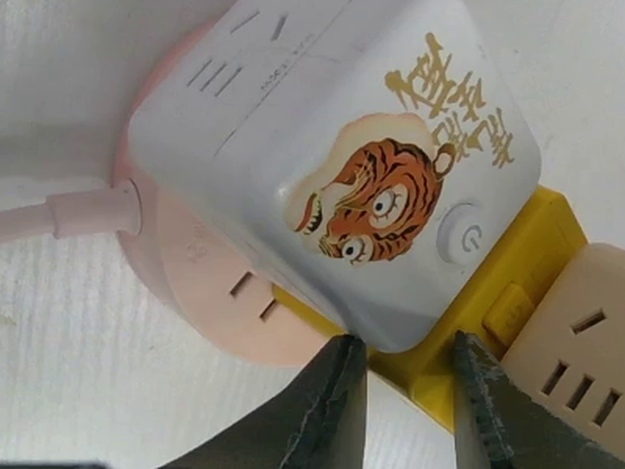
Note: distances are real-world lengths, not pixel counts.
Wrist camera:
* **straight-line distance the point at [203, 397] to the point at [50, 19]:** 12 cm
* **est. distance the point at [414, 166] to the point at [124, 174]:** 9 cm
* **the point at [414, 166] or the point at [50, 19] in front:** the point at [414, 166]
* **distance from camera to the point at [163, 366]:** 22 cm
* **direct distance the point at [364, 304]–the point at [163, 366]:** 11 cm
* **the point at [203, 397] depth estimate:** 23 cm
* **camera-to-point at [124, 174] distance:** 19 cm
* **camera-to-point at [364, 304] distance:** 13 cm
